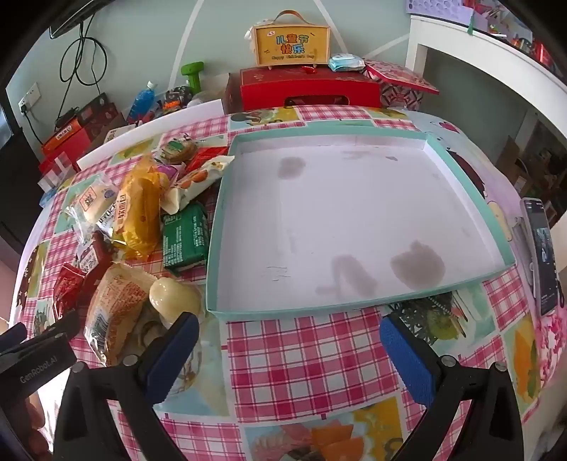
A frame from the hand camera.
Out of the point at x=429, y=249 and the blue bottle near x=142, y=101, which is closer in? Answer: point at x=429, y=249
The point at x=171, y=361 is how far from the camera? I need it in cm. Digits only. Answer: 7.2
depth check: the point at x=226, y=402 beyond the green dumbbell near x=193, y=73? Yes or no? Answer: No
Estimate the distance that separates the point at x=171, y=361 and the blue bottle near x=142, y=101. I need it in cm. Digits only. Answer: 73.0
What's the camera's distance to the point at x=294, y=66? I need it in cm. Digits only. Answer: 46.1
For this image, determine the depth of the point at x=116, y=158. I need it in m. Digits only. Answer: 0.299
